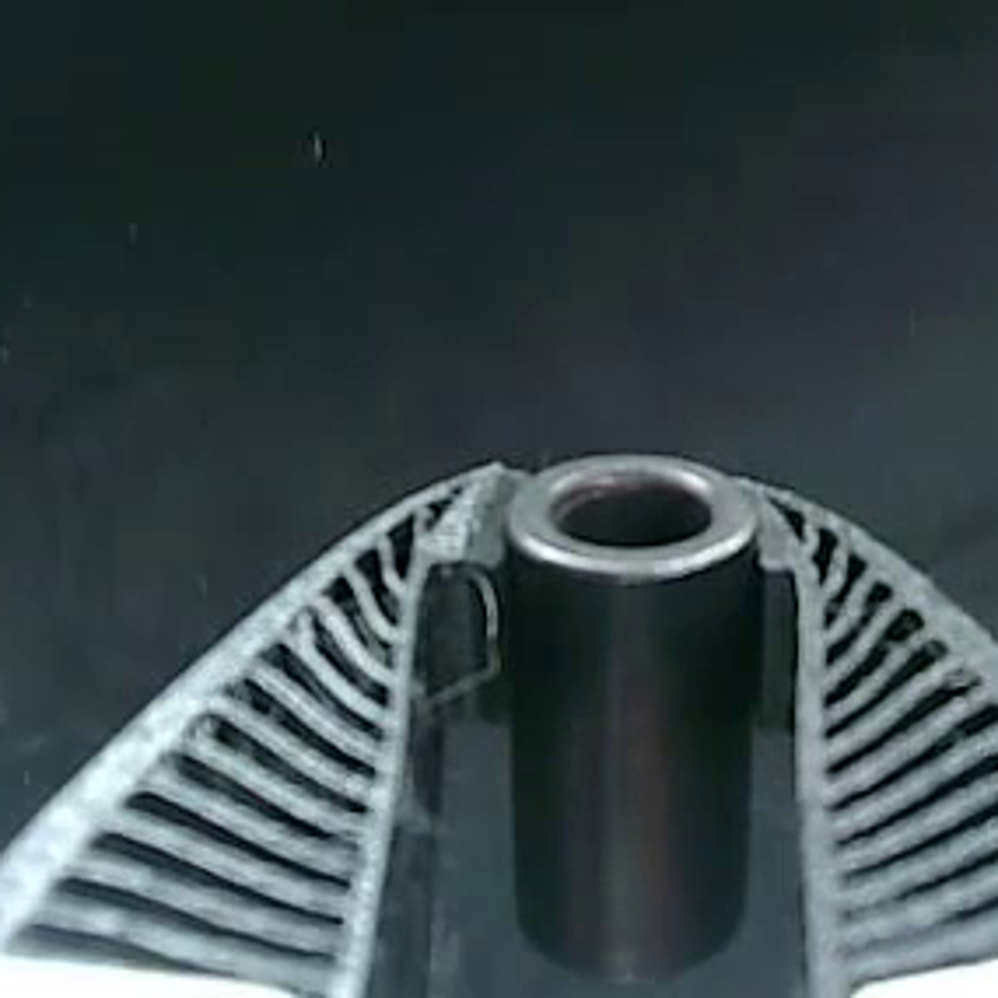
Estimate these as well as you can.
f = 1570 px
Give the true size of the dark sleeve along its longest axis. Use a full sentence. Answer: The physical length of the dark sleeve comes to roughly 4.1 centimeters.
Could you tell me the width of the dark sleeve? Use a full sentence. Answer: The estimated width of the dark sleeve is 1.9 centimeters.
